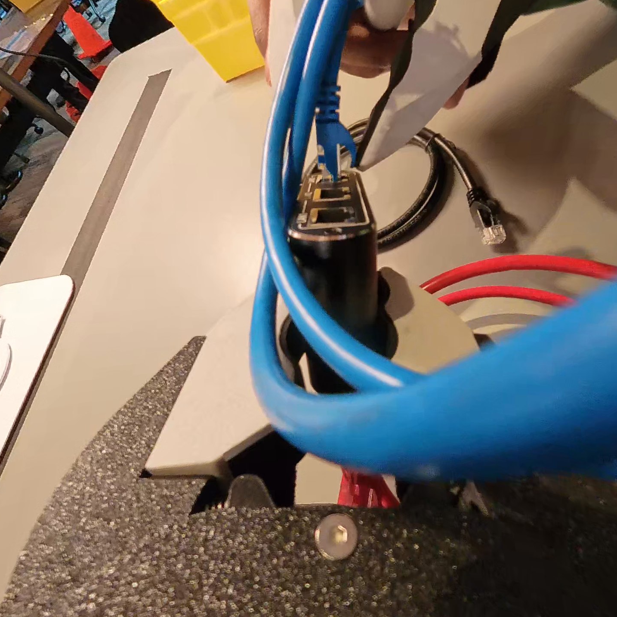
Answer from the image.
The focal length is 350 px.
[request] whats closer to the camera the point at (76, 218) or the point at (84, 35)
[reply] The point at (76, 218), I think.
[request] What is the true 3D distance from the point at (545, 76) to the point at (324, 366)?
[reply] About 271mm apart.
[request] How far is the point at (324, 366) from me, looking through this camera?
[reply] Estimated at 105mm.
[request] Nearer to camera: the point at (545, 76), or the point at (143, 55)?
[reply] Looks like the point at (545, 76).
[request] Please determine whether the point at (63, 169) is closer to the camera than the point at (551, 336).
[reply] No
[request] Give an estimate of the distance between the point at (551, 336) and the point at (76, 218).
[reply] I'd say 528mm.
